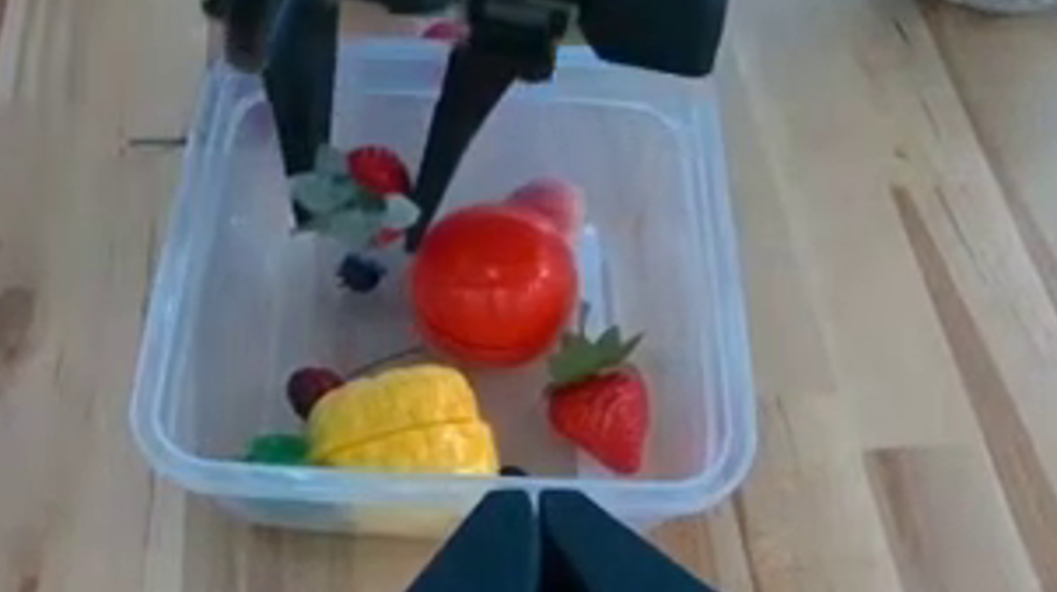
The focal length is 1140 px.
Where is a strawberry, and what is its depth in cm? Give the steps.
Location: (600, 394)
Edges: (598, 338), (598, 460)
Span in the image = 460 - 338 = 122 px
Actual span ≈ 4.0 cm
Distance = focal length * actual span / span in the image = 1140 * 4.0 / 122 = 37.4 cm
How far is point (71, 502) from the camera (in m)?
0.362
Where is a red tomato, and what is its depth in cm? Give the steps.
Location: (498, 271)
Edges: (411, 285), (575, 285)
Span in the image = 575 - 411 = 164 px
Actual span ≈ 5.4 cm
Distance = focal length * actual span / span in the image = 1140 * 5.4 / 164 = 37.5 cm
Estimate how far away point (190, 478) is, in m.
0.310
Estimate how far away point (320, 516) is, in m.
0.342
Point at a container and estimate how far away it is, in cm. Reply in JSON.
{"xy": [257, 317], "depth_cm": 40.1}
